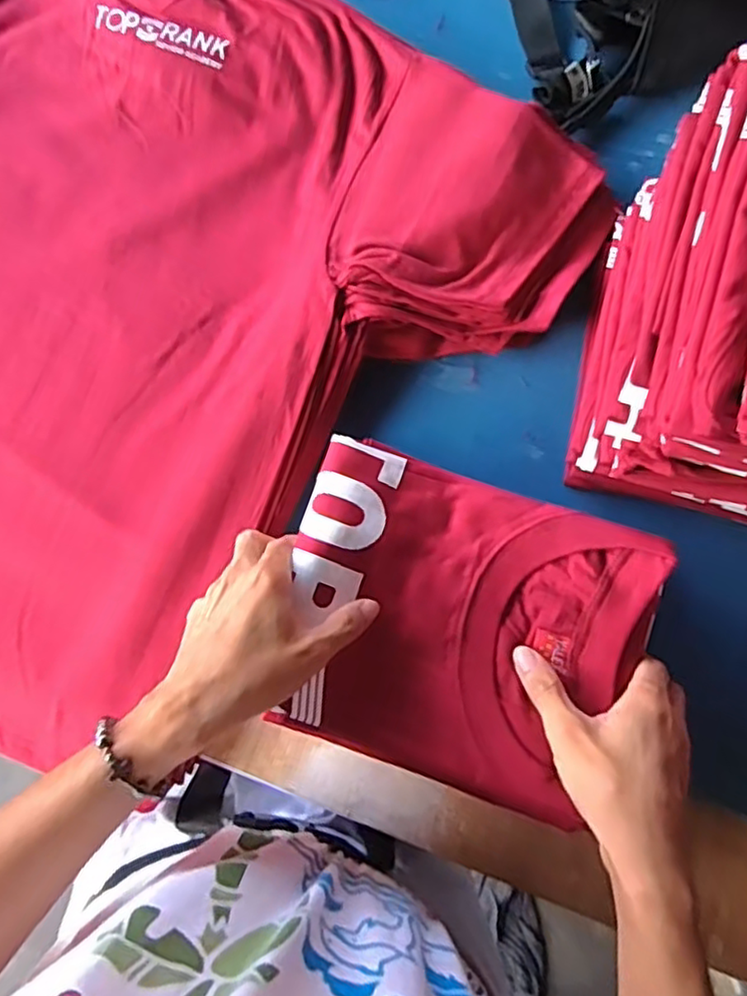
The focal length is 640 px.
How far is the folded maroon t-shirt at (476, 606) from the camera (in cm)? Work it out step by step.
Opposite edges: (297, 532), (644, 654)
Real size ≈ 23.8 cm
Apparent size = √((644 - 297)² + (654 - 532)²) = 368 px
Distance from the camera = focal length × real size / apparent size = 640 × 23.8 / 368 = 41.4 cm
